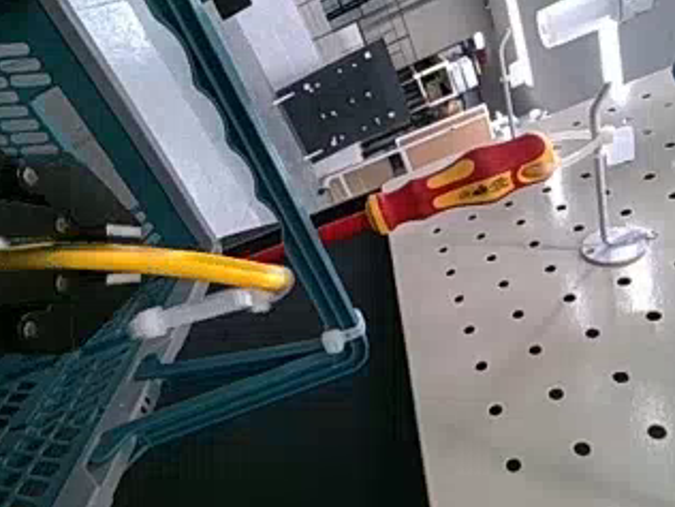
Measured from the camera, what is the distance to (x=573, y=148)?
0.383 metres

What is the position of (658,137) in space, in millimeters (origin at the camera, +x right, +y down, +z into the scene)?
(237, -85, 343)

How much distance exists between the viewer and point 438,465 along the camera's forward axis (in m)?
0.215

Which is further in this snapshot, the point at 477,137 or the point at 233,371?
the point at 477,137

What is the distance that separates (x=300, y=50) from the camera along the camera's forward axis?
4250mm

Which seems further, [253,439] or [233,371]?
[253,439]

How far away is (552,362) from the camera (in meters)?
0.233

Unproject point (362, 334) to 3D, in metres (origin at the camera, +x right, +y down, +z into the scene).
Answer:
(0.009, 0.031, 0.176)

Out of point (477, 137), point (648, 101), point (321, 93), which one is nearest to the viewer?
point (648, 101)

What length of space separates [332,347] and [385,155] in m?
4.513

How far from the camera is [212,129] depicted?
8.958 feet

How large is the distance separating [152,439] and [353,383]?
0.460 feet

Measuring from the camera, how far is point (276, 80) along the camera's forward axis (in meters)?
4.292

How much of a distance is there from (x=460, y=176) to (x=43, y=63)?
0.254 m

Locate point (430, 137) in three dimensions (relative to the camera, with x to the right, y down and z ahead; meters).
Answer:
(0.904, -1.129, 4.536)

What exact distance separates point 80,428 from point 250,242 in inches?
12.92

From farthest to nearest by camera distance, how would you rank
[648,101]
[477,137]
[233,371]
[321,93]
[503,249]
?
1. [477,137]
2. [321,93]
3. [648,101]
4. [503,249]
5. [233,371]

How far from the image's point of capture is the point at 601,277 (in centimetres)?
26.3

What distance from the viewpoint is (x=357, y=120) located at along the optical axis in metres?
4.207

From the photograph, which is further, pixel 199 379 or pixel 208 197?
pixel 208 197

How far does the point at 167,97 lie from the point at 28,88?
2215mm

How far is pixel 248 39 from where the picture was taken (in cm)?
409.9

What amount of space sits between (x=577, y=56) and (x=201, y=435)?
4834 millimetres
